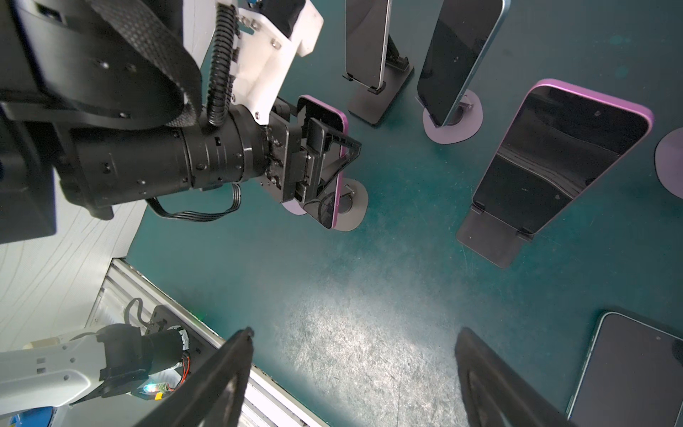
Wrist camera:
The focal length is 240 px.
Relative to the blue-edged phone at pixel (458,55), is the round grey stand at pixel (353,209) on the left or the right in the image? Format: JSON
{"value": "left"}
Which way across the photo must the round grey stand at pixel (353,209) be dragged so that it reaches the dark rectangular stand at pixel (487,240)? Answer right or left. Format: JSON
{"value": "right"}
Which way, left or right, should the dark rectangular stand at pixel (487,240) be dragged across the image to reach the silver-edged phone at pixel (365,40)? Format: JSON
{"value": "left"}
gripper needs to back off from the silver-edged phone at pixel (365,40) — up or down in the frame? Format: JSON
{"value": "down"}
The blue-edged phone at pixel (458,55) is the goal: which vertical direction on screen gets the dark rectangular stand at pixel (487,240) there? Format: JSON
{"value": "up"}
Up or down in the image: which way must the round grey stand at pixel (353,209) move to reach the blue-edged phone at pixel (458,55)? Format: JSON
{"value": "up"}
